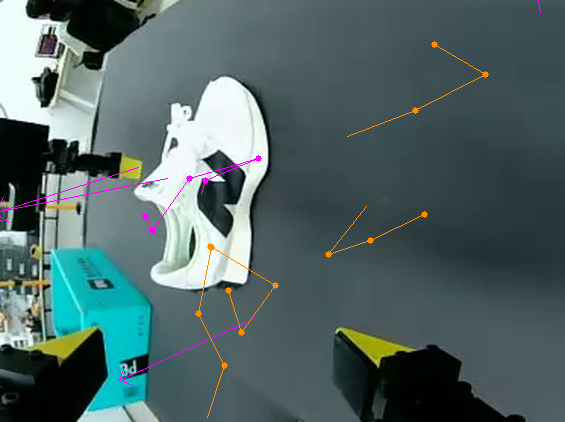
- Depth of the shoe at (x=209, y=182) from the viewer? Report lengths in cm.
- About 37 cm
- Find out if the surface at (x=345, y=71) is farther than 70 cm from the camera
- Nope
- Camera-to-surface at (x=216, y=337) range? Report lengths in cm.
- About 47 cm
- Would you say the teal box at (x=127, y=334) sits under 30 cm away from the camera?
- Nope
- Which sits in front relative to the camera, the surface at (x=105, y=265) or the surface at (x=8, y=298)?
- The surface at (x=105, y=265)
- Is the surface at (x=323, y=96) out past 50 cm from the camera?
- Nope
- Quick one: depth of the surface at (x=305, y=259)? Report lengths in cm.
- About 37 cm
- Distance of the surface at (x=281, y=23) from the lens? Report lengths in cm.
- About 40 cm
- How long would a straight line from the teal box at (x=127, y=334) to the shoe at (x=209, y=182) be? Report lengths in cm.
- About 43 cm
